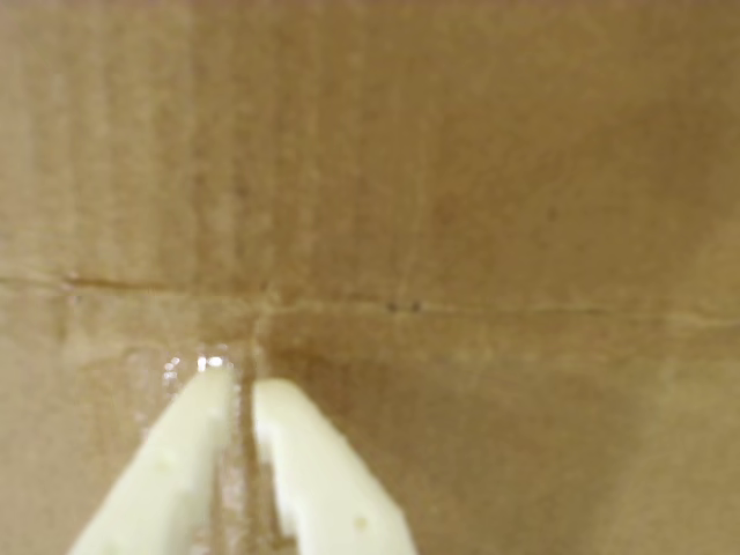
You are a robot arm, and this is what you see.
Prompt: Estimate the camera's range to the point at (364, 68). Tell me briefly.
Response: 10cm.

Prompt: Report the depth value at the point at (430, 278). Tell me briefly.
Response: I'd say 11cm.

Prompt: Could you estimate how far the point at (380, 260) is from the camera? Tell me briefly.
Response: Roughly 11cm.

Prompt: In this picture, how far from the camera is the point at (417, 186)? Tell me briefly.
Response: Maybe 11cm.

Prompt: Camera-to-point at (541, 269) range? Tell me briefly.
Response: Close to 11cm.

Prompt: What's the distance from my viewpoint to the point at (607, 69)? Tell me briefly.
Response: Approximately 10cm.

